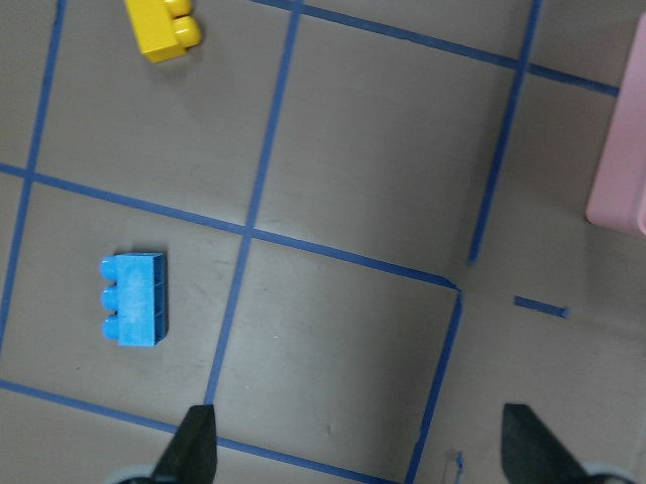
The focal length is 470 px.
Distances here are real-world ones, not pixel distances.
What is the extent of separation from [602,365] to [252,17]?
1.750 feet

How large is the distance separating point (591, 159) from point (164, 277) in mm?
477

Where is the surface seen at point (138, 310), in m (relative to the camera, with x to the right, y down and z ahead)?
(-0.193, 0.068, 0.484)

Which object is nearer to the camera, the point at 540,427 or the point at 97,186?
the point at 540,427

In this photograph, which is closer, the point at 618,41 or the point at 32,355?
the point at 618,41

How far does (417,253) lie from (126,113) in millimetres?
344

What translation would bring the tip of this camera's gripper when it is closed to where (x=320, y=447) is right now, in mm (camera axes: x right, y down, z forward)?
(-18, 171, 366)

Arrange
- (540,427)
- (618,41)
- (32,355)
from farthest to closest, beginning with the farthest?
(32,355) > (618,41) > (540,427)

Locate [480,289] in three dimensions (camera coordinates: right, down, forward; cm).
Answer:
(16.9, 5.0, 51.1)

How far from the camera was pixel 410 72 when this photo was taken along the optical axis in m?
0.492

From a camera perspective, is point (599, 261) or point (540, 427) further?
point (599, 261)

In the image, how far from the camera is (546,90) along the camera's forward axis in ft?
1.614

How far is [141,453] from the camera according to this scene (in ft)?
1.730

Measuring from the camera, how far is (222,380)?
52.0 cm

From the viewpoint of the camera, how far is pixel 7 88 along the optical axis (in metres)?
0.494

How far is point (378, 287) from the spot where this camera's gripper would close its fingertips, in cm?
35.4

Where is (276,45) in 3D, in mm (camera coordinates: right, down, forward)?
(-52, -208, 490)

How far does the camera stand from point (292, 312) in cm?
51.3

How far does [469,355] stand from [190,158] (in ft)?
1.221

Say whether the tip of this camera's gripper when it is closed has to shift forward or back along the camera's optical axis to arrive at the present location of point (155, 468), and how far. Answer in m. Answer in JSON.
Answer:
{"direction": "back", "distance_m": 0.049}

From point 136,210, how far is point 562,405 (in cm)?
51.7

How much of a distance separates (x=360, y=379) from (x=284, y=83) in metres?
0.332

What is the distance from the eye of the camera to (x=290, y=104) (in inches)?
19.48

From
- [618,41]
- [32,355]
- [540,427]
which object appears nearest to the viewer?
[540,427]

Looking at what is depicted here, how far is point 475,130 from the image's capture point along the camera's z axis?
496mm

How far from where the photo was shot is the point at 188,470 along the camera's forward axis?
0.382 feet

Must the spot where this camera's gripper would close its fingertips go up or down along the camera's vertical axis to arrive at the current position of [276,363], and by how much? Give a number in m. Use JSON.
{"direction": "down", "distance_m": 0.075}
